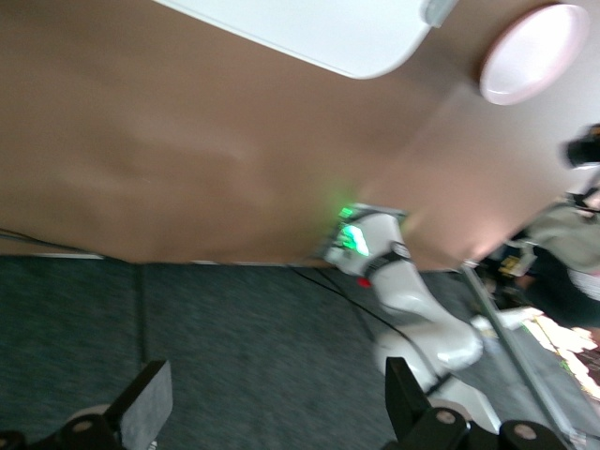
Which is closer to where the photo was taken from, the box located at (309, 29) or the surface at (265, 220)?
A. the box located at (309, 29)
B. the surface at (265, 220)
A
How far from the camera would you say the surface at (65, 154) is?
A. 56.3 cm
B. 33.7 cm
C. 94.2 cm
A
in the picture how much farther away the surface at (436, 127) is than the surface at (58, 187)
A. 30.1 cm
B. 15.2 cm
B
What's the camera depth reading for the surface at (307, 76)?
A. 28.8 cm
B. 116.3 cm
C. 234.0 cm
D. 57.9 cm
D
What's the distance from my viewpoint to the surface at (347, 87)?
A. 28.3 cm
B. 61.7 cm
B
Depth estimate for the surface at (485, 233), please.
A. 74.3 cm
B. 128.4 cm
B
